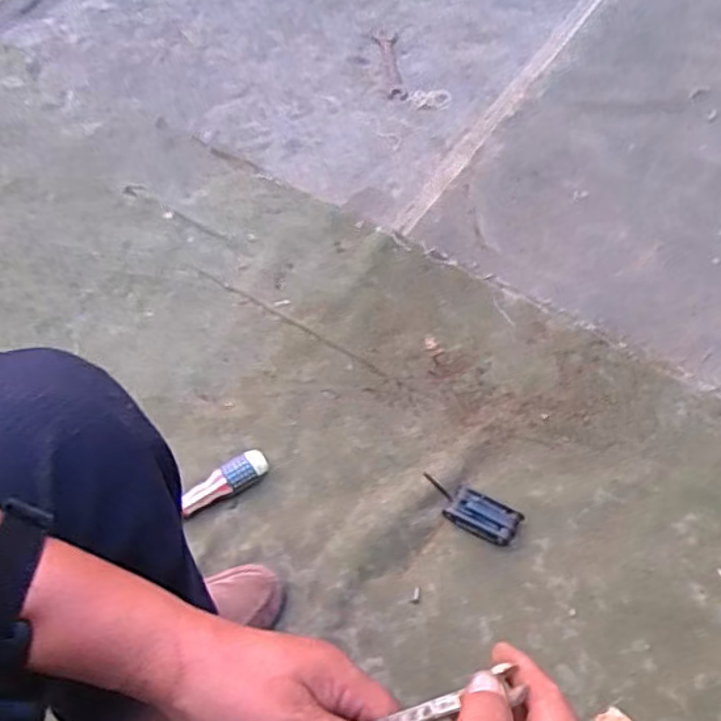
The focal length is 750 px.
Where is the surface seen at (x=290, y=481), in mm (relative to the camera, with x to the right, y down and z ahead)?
(-80, 151, 908)

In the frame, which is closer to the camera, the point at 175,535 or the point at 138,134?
the point at 175,535

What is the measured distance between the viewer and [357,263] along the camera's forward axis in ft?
3.545

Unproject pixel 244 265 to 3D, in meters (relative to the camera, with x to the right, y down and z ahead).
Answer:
(-0.148, -0.116, 1.097)

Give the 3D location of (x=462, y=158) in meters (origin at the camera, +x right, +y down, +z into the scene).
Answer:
(0.160, -0.286, 1.168)

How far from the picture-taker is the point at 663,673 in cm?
72.8

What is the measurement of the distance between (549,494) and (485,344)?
225 mm

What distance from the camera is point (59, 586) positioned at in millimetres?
359

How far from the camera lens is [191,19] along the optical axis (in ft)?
4.530

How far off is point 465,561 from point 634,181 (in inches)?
24.65

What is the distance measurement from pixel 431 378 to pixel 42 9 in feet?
3.070

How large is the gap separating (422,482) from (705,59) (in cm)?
85.1

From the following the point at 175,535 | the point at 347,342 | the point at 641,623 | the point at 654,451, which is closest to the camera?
the point at 175,535

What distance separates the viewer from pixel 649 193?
1095 millimetres

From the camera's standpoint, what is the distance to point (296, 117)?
1.240 meters

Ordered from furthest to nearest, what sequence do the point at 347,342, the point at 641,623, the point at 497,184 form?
the point at 497,184 → the point at 347,342 → the point at 641,623

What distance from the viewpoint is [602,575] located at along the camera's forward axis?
79.8 cm

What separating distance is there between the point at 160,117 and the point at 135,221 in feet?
0.695

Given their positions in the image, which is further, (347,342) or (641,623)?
(347,342)

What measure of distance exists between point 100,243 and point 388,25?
58.2 cm

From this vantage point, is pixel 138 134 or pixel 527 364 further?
pixel 138 134

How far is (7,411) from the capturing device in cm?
42.7

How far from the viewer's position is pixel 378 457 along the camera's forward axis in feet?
2.996
